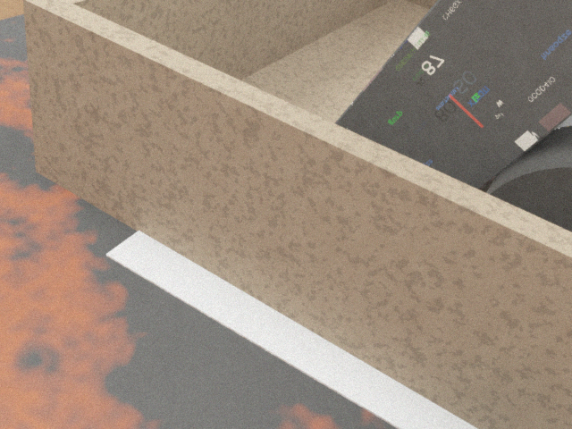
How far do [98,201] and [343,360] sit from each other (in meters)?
0.117

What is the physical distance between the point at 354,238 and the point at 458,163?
0.066m

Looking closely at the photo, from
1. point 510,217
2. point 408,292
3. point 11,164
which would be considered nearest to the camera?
point 510,217

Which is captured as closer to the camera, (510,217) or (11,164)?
(510,217)

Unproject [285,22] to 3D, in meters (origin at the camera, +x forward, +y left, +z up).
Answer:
(0.376, 0.000, 0.118)

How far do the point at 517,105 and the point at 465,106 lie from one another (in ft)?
0.059

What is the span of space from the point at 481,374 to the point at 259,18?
0.236 meters

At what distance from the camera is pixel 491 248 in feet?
0.550

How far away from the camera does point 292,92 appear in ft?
1.180

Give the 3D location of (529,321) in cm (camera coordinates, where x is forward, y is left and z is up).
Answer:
(17.2, -6.8, -3.0)

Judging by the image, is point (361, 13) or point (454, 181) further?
point (361, 13)

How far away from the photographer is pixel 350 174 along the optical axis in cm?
18.0

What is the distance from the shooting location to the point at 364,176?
17.8 cm

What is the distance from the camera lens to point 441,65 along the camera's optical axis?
0.713 feet

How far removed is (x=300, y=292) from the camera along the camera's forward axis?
21.4 cm

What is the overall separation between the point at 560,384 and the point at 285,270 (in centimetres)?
9.2

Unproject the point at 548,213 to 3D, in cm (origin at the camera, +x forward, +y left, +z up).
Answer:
(20.6, -8.8, 0.0)

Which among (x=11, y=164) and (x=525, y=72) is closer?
(x=525, y=72)

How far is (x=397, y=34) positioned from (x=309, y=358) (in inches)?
12.95

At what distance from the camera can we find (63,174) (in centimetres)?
25.3

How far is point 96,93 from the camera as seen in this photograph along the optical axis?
220mm

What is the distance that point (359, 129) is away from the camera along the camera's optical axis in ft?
0.808

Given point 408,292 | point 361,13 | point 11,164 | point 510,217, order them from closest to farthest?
point 510,217 < point 408,292 < point 11,164 < point 361,13
